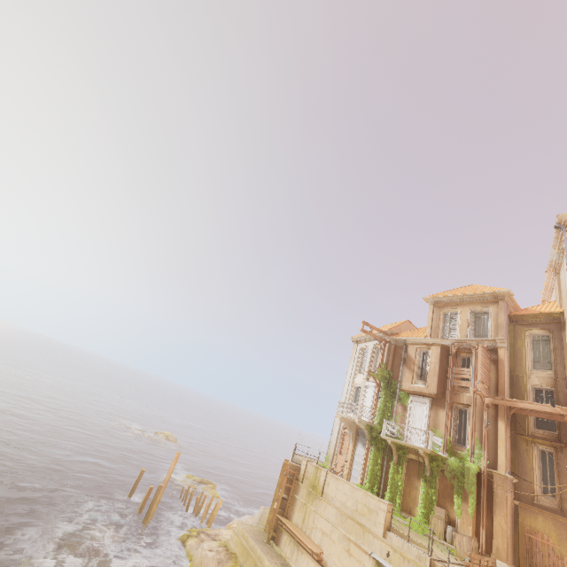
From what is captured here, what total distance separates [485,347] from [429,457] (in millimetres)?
8544

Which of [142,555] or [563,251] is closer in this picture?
[563,251]

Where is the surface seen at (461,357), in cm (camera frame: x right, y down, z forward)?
(1377, 574, 2198)

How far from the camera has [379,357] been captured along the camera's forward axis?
2586 cm

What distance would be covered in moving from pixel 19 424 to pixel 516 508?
175ft

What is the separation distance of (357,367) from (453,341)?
10.1 metres

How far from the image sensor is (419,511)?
59.7 ft

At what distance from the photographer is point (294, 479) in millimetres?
21453

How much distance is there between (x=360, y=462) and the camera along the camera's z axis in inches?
923

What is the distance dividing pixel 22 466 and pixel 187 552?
1891 cm

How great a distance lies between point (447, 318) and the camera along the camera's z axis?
78.8 feet

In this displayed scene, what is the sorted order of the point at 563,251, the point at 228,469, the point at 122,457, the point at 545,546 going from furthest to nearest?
the point at 228,469, the point at 122,457, the point at 563,251, the point at 545,546

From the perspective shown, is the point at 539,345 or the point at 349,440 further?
the point at 349,440

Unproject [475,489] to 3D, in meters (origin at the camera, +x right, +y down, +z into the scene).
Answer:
(11.42, 12.26, 16.88)

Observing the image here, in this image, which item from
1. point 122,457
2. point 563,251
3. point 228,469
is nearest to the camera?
point 563,251

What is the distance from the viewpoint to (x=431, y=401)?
21.5m

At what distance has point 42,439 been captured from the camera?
1384 inches

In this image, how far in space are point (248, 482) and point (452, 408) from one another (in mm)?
44502

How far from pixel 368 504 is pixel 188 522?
2140 centimetres

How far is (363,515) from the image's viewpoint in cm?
1614

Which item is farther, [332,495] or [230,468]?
[230,468]

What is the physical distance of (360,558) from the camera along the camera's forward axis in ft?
49.4

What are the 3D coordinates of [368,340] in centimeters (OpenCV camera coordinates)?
(889, 594, 2947)
